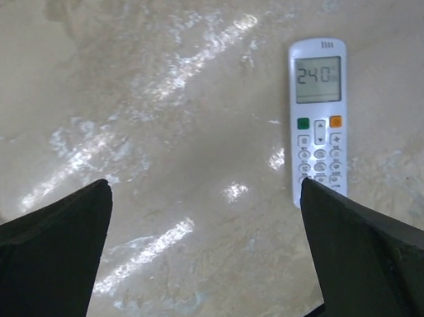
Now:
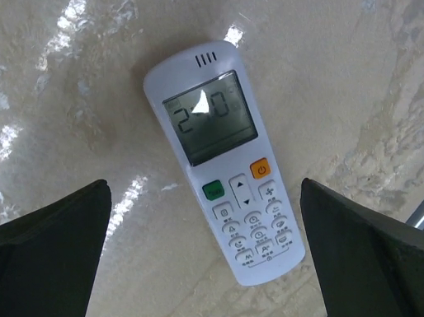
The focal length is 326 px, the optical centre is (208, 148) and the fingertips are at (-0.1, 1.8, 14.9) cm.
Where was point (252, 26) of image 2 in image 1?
[356, 43]
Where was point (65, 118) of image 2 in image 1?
[237, 56]
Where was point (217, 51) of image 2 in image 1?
[334, 43]
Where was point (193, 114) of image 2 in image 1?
[308, 74]
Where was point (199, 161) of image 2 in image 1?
[301, 102]
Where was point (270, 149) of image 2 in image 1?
[346, 114]
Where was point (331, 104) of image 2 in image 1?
[393, 109]
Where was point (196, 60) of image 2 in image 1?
[321, 44]
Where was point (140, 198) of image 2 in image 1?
[254, 120]
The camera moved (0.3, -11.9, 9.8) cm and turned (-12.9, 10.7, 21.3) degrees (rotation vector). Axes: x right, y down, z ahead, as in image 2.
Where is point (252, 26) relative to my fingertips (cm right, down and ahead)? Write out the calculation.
In image 1: (356, 43)
Lens distortion: small
Corrected for the turn = (356, 43) rotated by (12.9, -10.7, -21.3) degrees = (238, -76)
Parallax in y = -76 - 26 = -102 px
Pixels from centre = -76 - 148 = -224 px
Depth = (focal length × move down - pixels from centre × move ahead) / parallax = (326 × (-11.9) - (-224) × 9.8) / (-102) = (-3879.4 - (-2195.2)) / (-102) = -1684.2 / (-102) = 16.5 cm
Right of the camera = (x - centre x) × depth / focal length = (252 - 208) × 16.5 / 326 = 2.2 cm
Down from the camera = (y - centre y) × depth / focal length = (26 - 148) × 16.5 / 326 = -6.2 cm
Offset = (right, down, depth) - fingertips = (2.2, -6.2, 16.5) - (-0.1, 1.8, 14.9) = (2.3, -8.0, 1.6) cm
Between the fingers? no
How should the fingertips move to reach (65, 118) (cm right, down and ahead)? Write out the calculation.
In image 1: (237, 56)
Lens distortion: small
Corrected for the turn = (237, 56) rotated by (12.9, -10.7, -21.3) degrees = (123, -23)
Parallax in y = -23 - 118 = -141 px
Pixels from centre = -23 - 148 = -171 px
Depth = (focal length × move down - pixels from centre × move ahead) / parallax = (326 × (-11.9) - (-171) × 9.8) / (-141) = (-3879.4 - (-1675.8)) / (-141) = -2203.6 / (-141) = 15.6 cm
Right of the camera = (x - centre x) × depth / focal length = (65 - 208) × 15.6 / 326 = -6.8 cm
Down from the camera = (y - centre y) × depth / focal length = (118 - 148) × 15.6 / 326 = -1.4 cm
Offset = (right, down, depth) - fingertips = (-6.8, -1.4, 15.6) - (-0.1, 1.8, 14.9) = (-6.7, -3.2, 0.7) cm
Between the fingers? no
